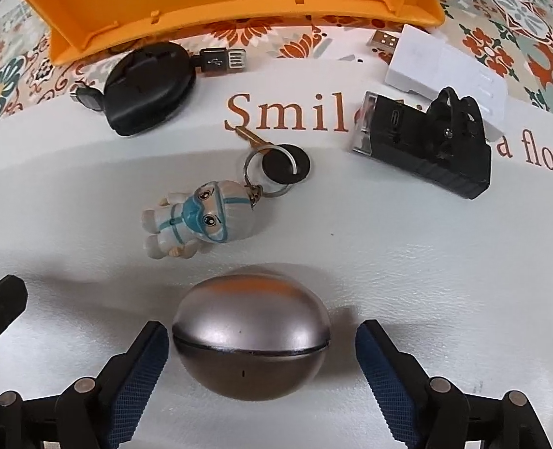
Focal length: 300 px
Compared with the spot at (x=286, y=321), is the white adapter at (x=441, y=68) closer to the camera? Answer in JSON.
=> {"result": false}
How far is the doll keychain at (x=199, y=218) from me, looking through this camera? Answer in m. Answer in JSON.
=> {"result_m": 0.114}
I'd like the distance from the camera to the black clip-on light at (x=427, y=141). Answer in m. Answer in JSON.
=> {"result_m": 0.116}
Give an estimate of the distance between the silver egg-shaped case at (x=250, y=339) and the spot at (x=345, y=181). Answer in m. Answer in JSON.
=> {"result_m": 0.084}
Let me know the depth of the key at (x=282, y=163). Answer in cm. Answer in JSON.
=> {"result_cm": 13.6}
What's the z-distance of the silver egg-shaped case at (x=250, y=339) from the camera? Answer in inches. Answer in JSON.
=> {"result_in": 3.9}
